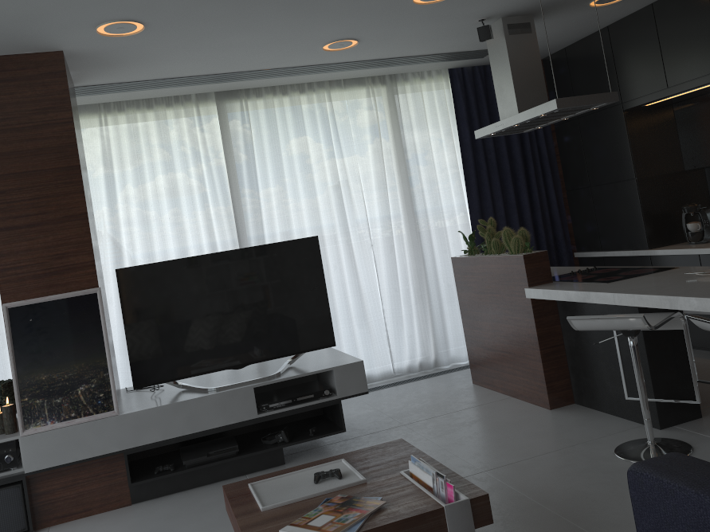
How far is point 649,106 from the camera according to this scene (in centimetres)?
551

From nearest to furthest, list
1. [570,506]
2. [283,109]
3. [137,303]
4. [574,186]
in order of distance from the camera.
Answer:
[570,506] < [137,303] < [283,109] < [574,186]

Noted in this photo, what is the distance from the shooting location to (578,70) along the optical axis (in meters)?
5.88

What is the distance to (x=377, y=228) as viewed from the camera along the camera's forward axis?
599 cm

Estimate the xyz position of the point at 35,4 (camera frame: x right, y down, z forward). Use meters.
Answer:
(-1.47, -1.20, 3.12)

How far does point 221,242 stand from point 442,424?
2273 millimetres

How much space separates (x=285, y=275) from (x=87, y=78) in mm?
1845

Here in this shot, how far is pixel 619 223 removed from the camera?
579 centimetres

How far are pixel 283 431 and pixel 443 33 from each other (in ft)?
9.42

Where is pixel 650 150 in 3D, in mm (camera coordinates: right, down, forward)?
(2337, -918, 5548)

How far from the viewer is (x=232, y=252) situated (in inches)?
168

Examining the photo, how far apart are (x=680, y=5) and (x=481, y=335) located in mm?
2666

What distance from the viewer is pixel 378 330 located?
597 cm

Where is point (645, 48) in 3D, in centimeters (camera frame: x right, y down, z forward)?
(214, -161, 512)

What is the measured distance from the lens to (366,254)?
19.5 feet

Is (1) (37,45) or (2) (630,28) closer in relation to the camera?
(1) (37,45)

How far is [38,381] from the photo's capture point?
3.79 meters

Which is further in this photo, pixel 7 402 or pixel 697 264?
pixel 697 264

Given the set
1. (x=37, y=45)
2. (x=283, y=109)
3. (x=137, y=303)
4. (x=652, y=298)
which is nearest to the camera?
(x=652, y=298)

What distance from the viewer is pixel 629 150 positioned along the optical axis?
5505 millimetres

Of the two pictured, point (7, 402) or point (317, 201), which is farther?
point (317, 201)

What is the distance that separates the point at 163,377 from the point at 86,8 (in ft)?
6.85

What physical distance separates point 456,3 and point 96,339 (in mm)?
2878
